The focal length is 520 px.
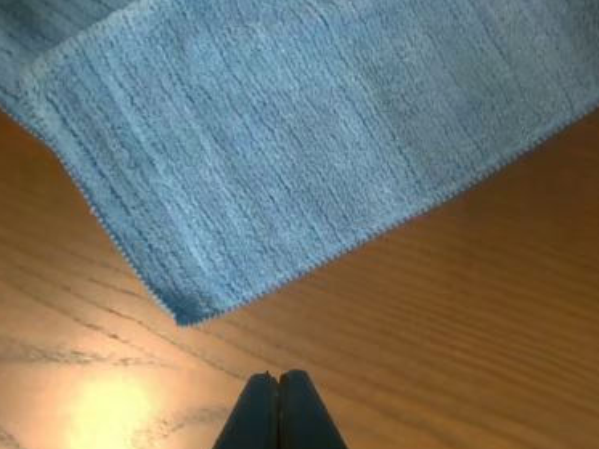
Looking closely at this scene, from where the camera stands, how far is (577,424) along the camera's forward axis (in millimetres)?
239

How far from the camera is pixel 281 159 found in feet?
0.761

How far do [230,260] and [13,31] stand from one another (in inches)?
5.70

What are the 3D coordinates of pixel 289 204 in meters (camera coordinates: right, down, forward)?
(-0.005, -0.009, 0.233)

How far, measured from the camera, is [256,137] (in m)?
0.231

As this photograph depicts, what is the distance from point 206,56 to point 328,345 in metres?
0.141

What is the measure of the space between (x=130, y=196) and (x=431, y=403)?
0.165 metres

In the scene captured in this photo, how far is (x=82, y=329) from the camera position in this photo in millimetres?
239

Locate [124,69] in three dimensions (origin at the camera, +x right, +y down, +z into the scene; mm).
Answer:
(-77, -68, 225)

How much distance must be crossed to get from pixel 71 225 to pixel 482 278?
18.9 cm

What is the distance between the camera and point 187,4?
224 millimetres

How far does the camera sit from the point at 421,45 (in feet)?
0.761

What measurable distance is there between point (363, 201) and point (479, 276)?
6.2 centimetres

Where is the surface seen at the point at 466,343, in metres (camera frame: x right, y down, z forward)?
(0.075, 0.054, 0.238)

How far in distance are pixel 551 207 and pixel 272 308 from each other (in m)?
0.132

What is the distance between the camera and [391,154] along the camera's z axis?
0.233 metres

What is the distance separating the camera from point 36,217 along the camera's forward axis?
237 millimetres

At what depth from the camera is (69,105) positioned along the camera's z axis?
0.225 m
